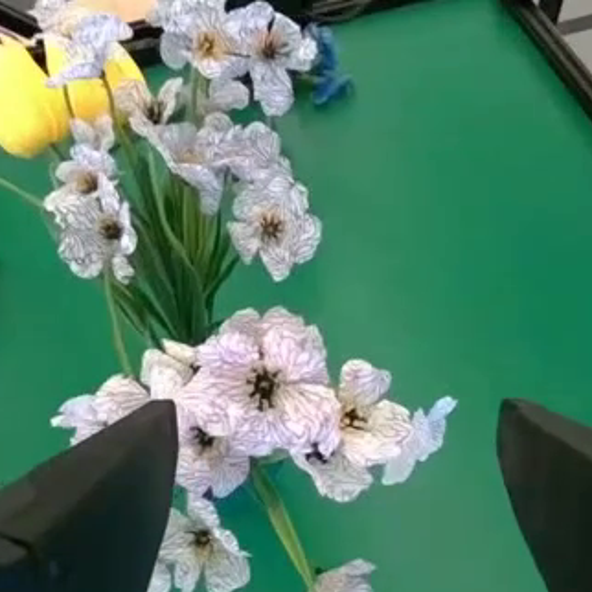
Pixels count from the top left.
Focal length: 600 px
Find the left/right offset of the white sprays at x=249, y=394 relative to the tips of the gripper.

left 1.9 cm

If the gripper moves 7 cm in the direction it points, is it still short of the white sprays at x=249, y=394, or not? Write 1 for yes and 0 for no.

0

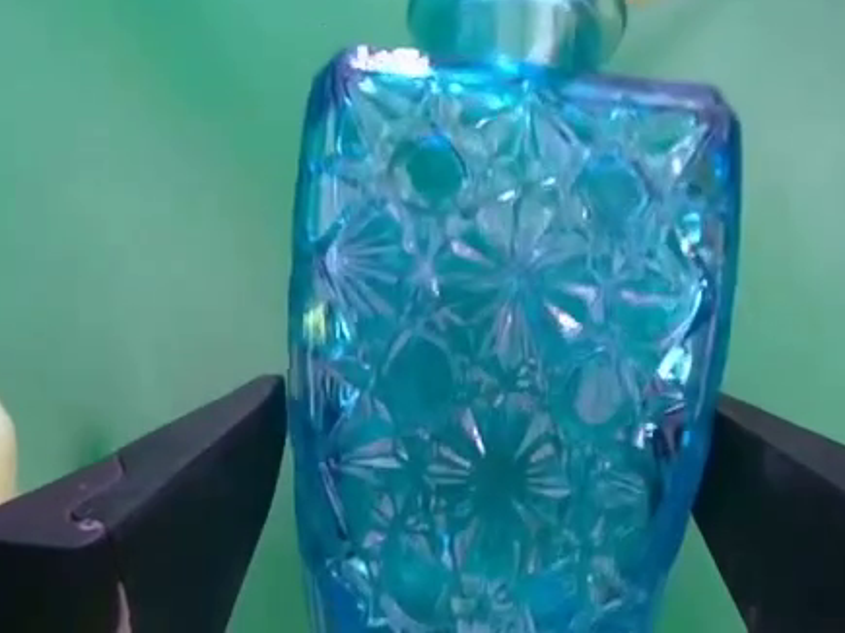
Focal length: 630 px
Find the left/right offset of the vase relative to the tips of the gripper.

right 0.2 cm

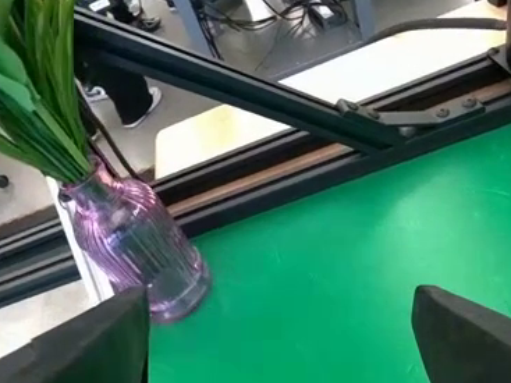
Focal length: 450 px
Find the left/right offset of the pink vase relative to the tips of the gripper.

left 7.8 cm

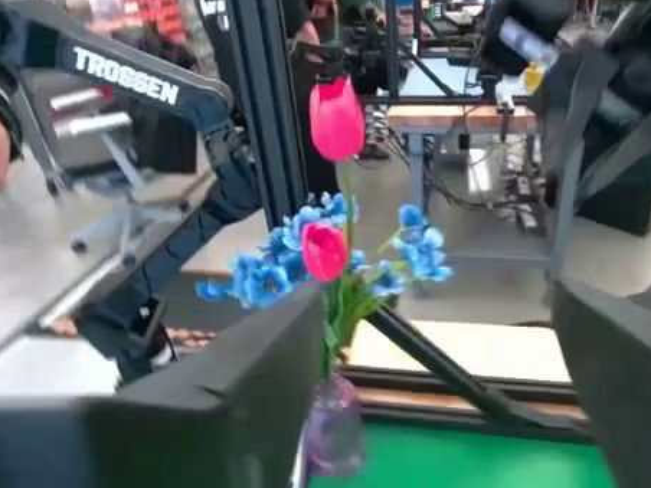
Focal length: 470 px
Find the left/right offset of the violet vase relative to the tips of the gripper.

left 6.5 cm

